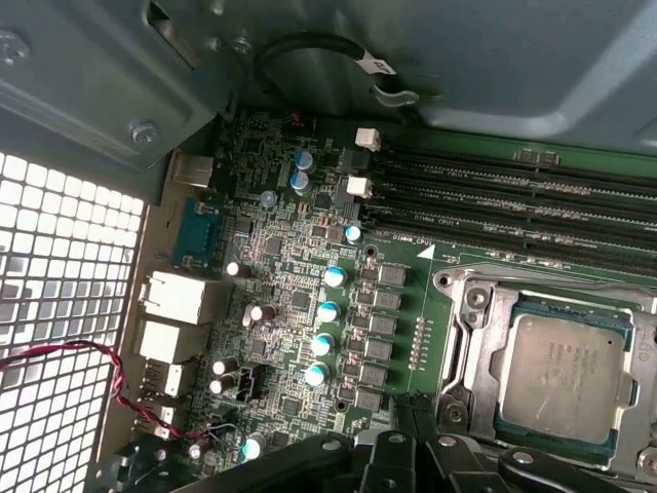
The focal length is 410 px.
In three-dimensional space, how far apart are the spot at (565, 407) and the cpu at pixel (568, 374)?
about 1.2cm
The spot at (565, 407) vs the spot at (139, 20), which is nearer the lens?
the spot at (139, 20)
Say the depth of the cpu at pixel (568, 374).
about 14.9cm
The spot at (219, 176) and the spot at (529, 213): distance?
about 12.7cm
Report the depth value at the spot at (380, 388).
about 16.7cm
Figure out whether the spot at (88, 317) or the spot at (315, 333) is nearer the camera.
the spot at (88, 317)
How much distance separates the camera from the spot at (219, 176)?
about 17.0cm
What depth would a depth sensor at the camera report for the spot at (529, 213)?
about 16.0cm
